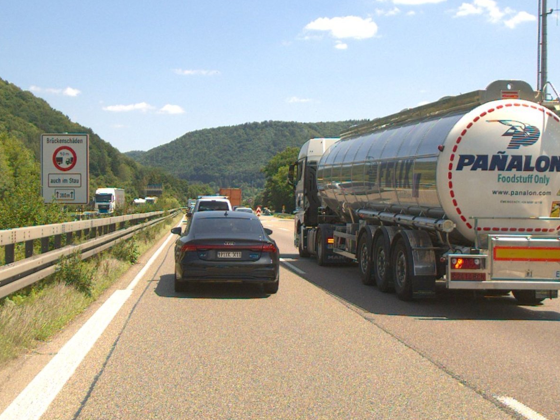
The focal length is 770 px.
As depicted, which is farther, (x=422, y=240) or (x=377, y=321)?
(x=422, y=240)

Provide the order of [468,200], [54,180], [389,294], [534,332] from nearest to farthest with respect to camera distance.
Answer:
[534,332] → [468,200] → [389,294] → [54,180]

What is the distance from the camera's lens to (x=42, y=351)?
25.9ft

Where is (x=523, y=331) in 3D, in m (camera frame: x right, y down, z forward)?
(3.10, 1.48, 10.14)

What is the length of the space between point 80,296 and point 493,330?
5.84 meters

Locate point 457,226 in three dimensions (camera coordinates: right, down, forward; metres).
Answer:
(2.54, 0.22, 11.34)

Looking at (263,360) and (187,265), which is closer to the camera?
(263,360)

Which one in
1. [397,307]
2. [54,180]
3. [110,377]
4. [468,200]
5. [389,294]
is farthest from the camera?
[54,180]

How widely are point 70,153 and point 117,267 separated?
674 cm

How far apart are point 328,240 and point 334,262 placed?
0.57m

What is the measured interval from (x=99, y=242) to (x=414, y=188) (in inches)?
307

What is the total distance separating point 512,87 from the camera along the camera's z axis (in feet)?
38.1

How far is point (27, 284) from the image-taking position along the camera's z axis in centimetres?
991

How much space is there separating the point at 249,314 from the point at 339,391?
4.73 m

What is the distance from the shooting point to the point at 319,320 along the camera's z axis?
35.0ft

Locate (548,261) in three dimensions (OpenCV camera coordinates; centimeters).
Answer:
(353, 64, 1046)

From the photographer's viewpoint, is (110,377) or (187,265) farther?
(187,265)

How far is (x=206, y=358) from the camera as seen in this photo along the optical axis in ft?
25.6

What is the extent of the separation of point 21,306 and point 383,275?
7.64 metres

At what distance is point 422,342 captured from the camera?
9027 millimetres

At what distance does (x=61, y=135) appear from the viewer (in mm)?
22430

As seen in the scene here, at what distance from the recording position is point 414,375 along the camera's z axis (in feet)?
24.1

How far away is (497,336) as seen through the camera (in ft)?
31.8
